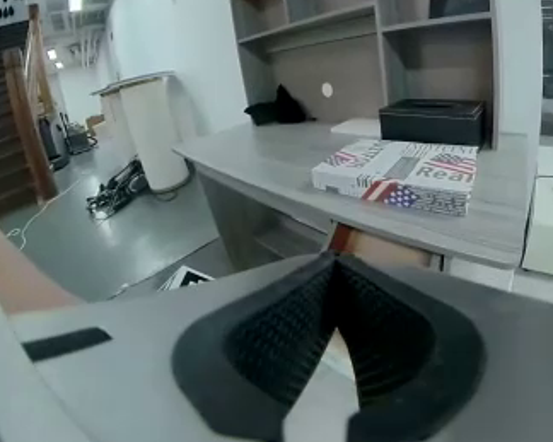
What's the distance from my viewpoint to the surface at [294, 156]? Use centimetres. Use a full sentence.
The photo places the surface at [294, 156] at a depth of 61.5 cm.

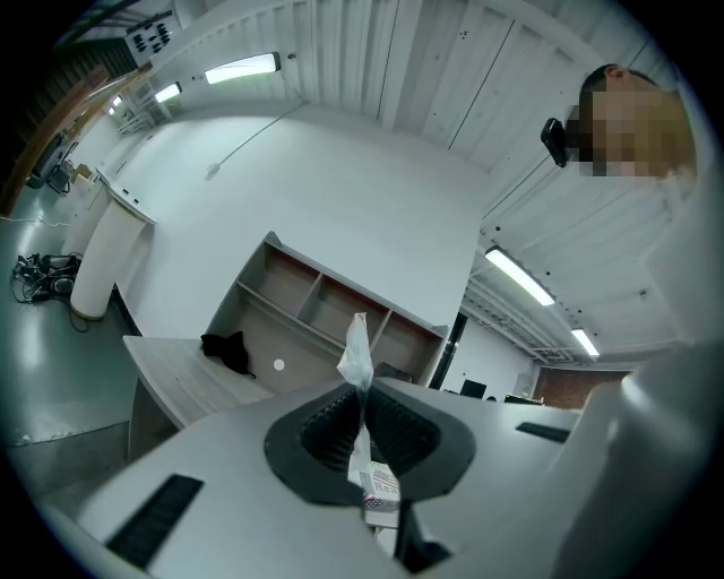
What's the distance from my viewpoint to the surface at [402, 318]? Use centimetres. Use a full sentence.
The photo places the surface at [402, 318] at a depth of 69.3 cm.

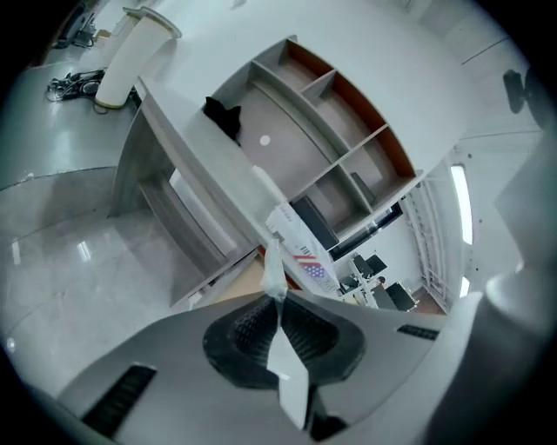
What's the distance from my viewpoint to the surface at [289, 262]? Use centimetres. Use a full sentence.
The photo places the surface at [289, 262] at a depth of 23.5 cm.

